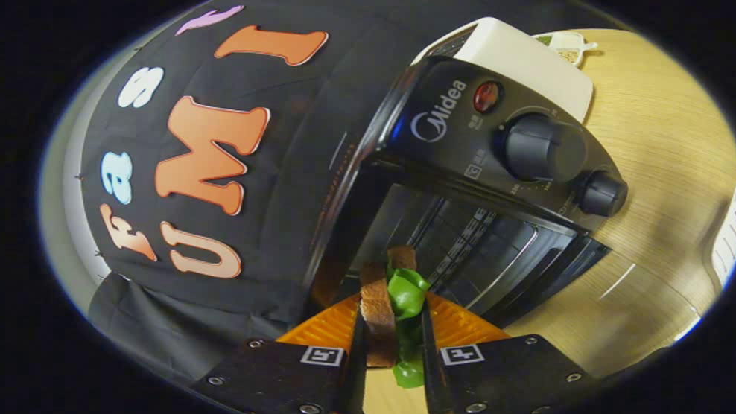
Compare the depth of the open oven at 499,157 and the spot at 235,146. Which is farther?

The spot at 235,146

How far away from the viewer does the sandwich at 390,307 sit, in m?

0.108 m

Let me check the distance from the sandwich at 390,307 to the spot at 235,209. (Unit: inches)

24.6 in

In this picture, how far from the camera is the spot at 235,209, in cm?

60.4 cm

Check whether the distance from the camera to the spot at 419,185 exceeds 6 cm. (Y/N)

Y

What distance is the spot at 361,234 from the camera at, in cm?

12.5 cm

